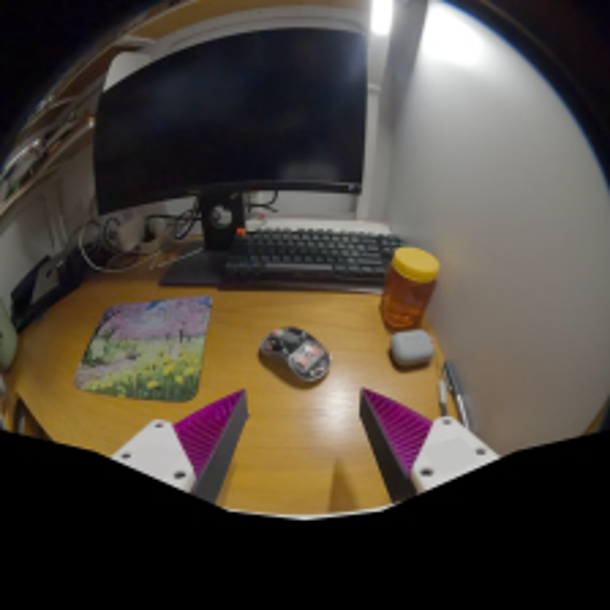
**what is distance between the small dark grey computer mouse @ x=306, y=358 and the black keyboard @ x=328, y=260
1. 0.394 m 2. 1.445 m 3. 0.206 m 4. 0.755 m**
3

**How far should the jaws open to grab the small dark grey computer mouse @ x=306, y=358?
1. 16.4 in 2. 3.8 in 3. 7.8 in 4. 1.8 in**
4

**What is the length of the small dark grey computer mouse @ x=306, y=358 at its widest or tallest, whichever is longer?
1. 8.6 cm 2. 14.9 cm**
1

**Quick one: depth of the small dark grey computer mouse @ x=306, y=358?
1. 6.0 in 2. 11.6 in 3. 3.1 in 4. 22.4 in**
2

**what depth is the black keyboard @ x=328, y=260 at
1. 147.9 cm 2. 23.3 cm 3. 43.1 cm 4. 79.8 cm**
3

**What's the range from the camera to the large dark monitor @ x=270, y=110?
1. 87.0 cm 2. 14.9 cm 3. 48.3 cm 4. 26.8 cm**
4

